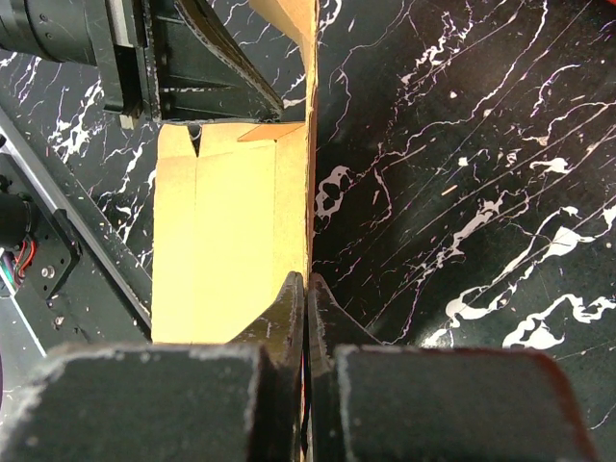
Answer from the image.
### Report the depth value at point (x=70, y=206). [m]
around 0.423 m

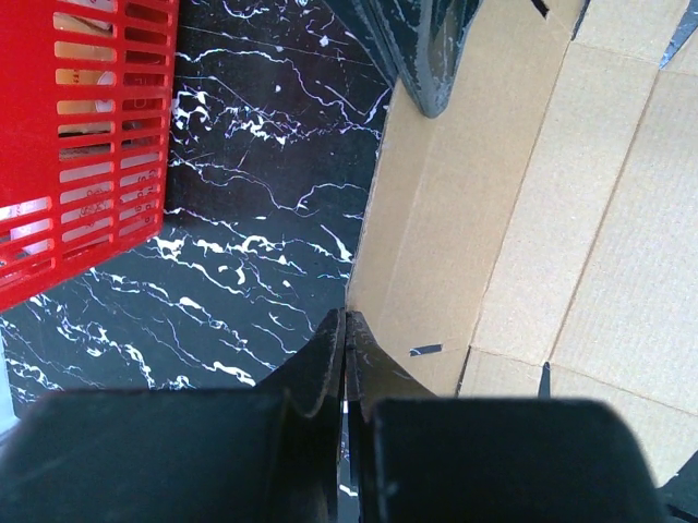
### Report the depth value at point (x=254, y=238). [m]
around 0.364 m

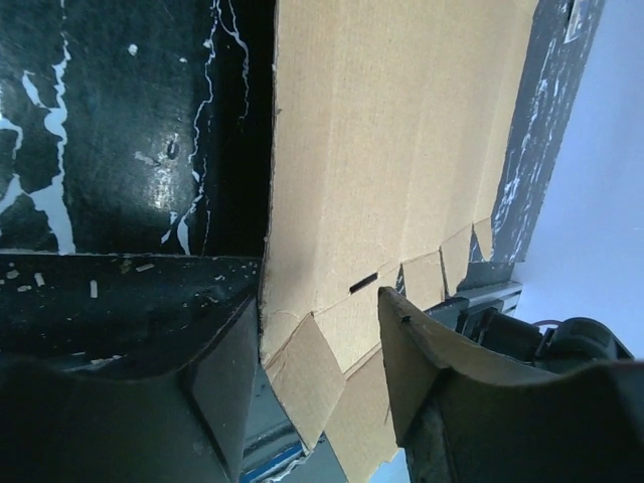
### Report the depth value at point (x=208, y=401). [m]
around 0.081 m

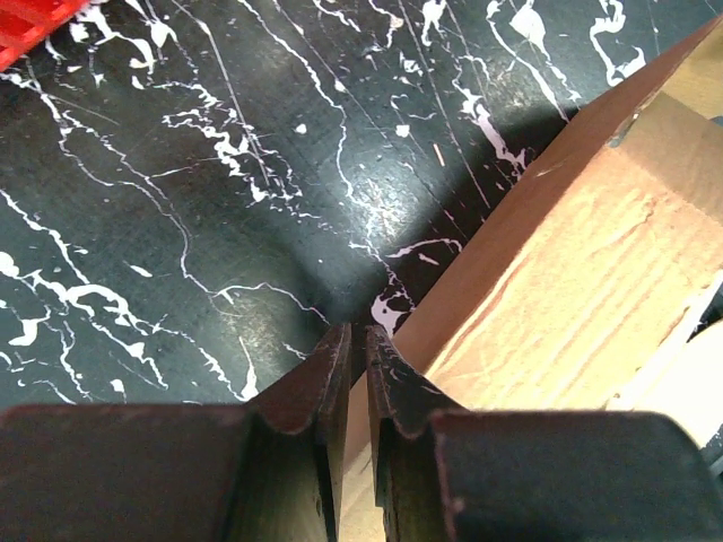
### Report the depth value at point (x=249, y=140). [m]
around 0.206 m

